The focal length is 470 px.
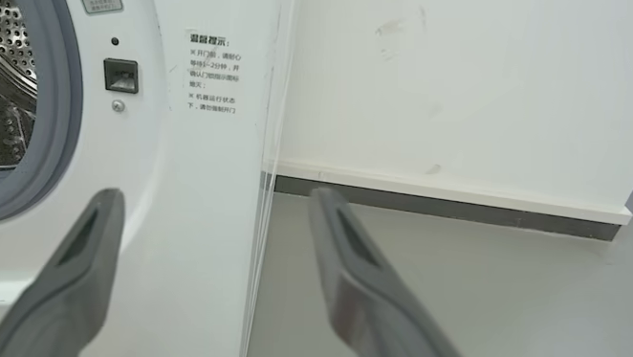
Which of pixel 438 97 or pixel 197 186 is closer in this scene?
pixel 197 186

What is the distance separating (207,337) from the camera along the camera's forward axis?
40.1cm

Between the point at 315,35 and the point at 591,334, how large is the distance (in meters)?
0.665

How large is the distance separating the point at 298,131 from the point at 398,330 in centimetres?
89.0

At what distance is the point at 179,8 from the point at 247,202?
5.26 inches

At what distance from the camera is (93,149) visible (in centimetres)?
32.3

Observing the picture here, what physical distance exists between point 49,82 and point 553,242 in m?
0.998

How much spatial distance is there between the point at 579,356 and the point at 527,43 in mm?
497

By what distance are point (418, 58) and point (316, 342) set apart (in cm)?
50.8

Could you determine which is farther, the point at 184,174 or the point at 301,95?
the point at 301,95

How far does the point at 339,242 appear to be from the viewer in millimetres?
97

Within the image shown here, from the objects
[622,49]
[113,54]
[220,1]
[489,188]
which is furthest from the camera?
[489,188]

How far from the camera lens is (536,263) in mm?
979

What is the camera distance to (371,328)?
0.275ft

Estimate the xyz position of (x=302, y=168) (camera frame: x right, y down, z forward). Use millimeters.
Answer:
(-32, -21, 1004)

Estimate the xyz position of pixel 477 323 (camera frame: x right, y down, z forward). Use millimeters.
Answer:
(252, 232, 828)

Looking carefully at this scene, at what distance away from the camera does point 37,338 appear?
65mm

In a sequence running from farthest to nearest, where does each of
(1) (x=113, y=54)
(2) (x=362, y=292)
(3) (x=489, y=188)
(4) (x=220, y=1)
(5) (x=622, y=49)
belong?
(3) (x=489, y=188) > (5) (x=622, y=49) > (1) (x=113, y=54) > (4) (x=220, y=1) > (2) (x=362, y=292)

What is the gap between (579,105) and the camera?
913 mm

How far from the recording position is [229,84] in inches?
10.71

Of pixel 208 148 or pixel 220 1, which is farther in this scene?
pixel 208 148

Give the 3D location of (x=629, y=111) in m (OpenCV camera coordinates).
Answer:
(0.522, -0.114, 0.918)

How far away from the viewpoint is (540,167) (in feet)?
3.211
